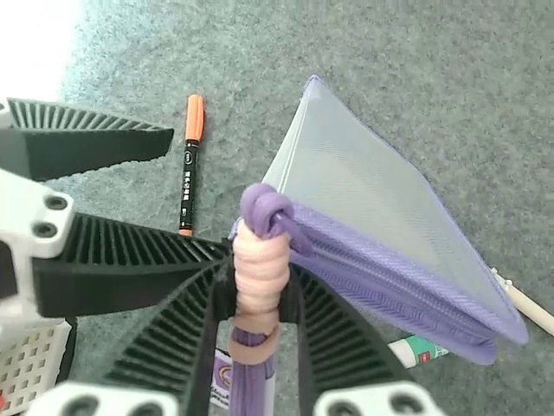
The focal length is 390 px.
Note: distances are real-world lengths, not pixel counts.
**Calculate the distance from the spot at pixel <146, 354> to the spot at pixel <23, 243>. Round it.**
5 cm

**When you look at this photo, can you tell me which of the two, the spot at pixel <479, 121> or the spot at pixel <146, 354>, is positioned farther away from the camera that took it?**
The spot at pixel <479, 121>

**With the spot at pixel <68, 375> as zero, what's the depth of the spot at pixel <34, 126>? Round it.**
-15 cm

